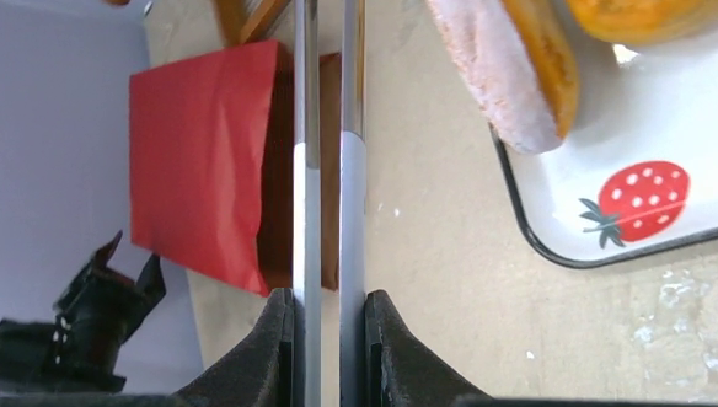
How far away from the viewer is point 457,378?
8.6 centimetres

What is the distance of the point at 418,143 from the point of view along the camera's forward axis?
0.45 m

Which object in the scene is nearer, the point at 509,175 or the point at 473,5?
the point at 473,5

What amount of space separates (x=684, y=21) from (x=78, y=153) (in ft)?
2.70

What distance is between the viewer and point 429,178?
44.3 centimetres

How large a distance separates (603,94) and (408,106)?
16.6 centimetres

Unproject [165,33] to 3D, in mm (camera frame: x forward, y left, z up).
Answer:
(855, 309, 270)

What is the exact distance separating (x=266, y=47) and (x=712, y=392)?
413 mm

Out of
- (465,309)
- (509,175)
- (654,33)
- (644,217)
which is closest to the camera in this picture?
(654,33)

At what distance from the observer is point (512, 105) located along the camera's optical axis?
0.995 feet

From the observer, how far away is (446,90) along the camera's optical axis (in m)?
0.43

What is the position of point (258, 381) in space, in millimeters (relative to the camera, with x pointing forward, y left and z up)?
(82, 16, -28)

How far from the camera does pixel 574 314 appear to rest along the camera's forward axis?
1.149 ft

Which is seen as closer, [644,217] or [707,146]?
[707,146]

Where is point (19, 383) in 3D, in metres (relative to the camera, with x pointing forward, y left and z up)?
(0.494, 0.335, -0.176)

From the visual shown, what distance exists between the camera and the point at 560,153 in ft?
1.15

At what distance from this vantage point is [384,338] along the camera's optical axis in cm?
10.3

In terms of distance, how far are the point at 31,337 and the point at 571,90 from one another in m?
0.54

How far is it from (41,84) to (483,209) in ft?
2.47

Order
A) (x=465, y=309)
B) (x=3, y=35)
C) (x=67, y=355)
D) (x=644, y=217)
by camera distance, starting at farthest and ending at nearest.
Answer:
(x=3, y=35) > (x=67, y=355) > (x=465, y=309) > (x=644, y=217)

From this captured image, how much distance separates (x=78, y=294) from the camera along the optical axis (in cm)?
59.5

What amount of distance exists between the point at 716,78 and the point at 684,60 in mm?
19
